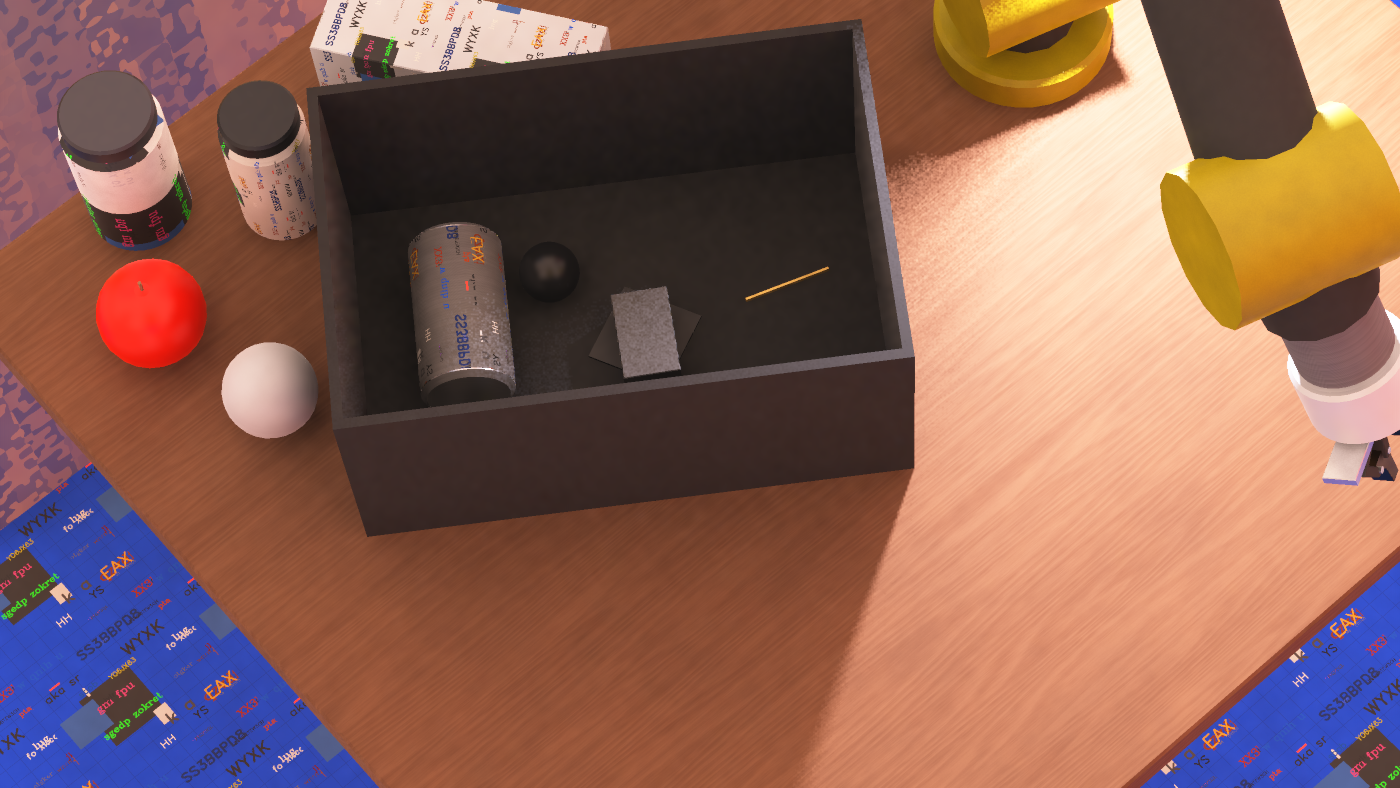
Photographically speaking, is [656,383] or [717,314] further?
[717,314]

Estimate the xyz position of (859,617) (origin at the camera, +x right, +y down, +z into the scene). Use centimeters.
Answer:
(10.8, 15.1, 249.0)

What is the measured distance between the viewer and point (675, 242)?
262.2 centimetres

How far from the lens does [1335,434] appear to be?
7.292ft

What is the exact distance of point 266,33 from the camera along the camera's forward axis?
323.5cm

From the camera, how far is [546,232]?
263.1cm

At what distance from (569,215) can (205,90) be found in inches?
27.58

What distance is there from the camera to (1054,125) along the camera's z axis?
104.41 inches

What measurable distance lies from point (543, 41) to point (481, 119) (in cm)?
10.5

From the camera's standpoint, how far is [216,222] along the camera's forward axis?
2651mm

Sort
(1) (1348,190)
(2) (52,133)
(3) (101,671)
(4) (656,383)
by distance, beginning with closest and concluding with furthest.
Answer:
(1) (1348,190) → (4) (656,383) → (2) (52,133) → (3) (101,671)

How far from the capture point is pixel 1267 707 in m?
3.385

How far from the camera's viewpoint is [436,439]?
94.98 inches

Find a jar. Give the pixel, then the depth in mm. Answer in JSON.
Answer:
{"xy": [123, 160], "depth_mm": 2534}

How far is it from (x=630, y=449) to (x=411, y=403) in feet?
0.644

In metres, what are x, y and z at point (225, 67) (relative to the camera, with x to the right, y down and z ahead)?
(-0.416, -0.286, 3.228)

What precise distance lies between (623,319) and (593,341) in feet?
0.132

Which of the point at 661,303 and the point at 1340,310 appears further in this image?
the point at 661,303
